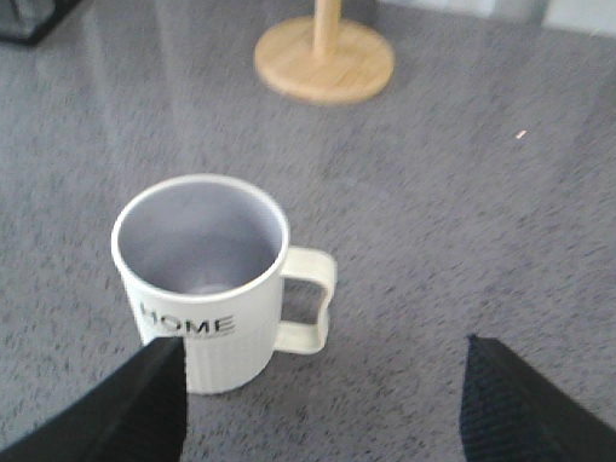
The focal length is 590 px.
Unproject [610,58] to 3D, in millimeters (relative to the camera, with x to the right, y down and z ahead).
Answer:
(313, -178, 614)

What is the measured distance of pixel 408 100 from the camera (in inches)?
21.34

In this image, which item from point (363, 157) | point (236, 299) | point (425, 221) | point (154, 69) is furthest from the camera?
point (154, 69)

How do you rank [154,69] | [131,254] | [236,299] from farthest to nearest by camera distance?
[154,69], [131,254], [236,299]

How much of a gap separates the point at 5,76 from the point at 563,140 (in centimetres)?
48.1

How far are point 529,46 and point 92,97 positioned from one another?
1.423ft

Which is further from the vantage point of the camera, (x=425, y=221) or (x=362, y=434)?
(x=425, y=221)

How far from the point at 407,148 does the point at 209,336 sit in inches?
10.76

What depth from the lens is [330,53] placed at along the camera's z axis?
1.855 ft

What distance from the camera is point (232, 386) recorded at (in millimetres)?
338

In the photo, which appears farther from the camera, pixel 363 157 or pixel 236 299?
pixel 363 157

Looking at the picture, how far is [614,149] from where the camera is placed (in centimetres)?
51.4

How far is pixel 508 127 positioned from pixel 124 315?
0.360 meters

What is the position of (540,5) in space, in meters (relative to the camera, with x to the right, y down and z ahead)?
(0.255, -0.247, 0.654)

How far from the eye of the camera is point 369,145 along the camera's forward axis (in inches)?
19.52

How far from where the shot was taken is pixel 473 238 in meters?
0.433

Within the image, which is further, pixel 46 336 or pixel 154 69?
pixel 154 69

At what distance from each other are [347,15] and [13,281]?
0.434 meters

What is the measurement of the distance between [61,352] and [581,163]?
41.9 centimetres

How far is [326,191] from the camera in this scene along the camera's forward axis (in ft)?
1.494

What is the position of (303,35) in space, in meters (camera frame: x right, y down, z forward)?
(-0.005, -0.191, 0.585)

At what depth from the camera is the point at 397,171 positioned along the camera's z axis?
0.478 meters

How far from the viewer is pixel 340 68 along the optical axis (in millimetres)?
554
